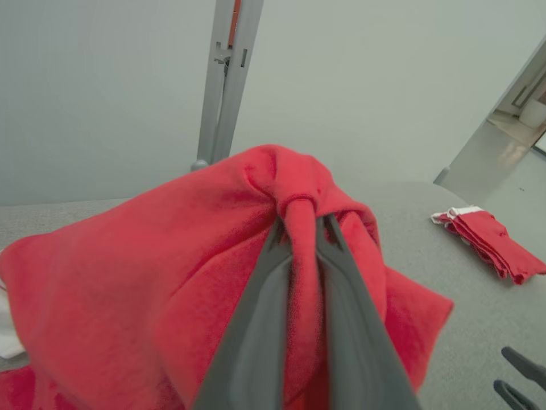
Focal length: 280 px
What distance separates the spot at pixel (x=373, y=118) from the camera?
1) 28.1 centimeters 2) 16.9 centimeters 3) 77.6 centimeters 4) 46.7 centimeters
3
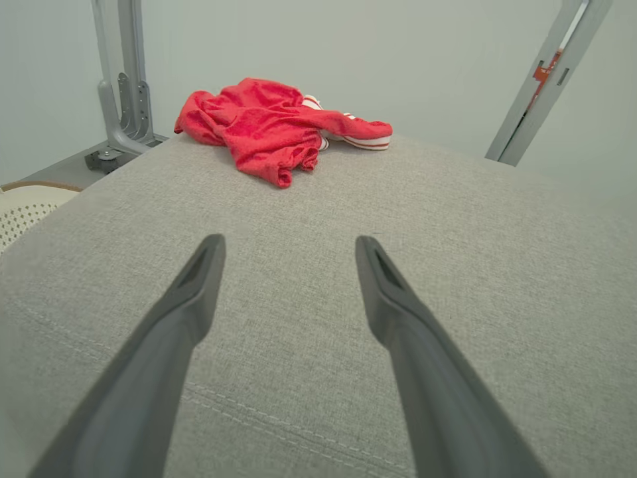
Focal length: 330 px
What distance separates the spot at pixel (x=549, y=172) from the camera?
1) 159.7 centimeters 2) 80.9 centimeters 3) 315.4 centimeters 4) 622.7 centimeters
2
